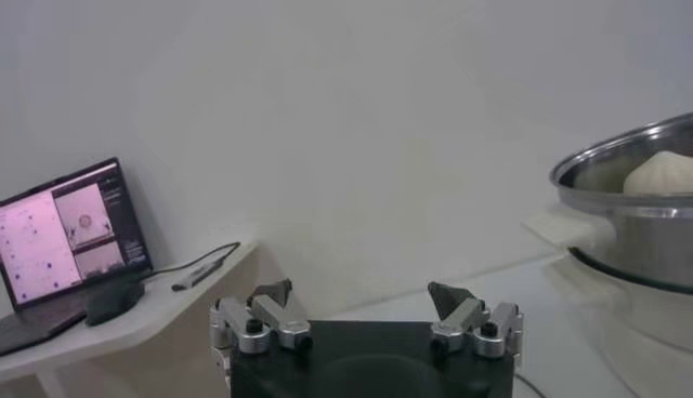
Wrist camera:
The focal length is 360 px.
Camera-wise, point [310, 282] or point [461, 63], which is closer? Point [461, 63]
How far does point [159, 78] lie from the point of view of this shot? Measure in cm. No need to be exact. Around 72 centimetres
Point [519, 132] or point [128, 187], farther from camera? Point [128, 187]
Camera distance of point [224, 225]? Measure in cm. No need to be exact. Around 75 centimetres
If I'm looking through this camera, how far away is point [115, 249]? Measure in cm. No need to be exact. Around 76 centimetres
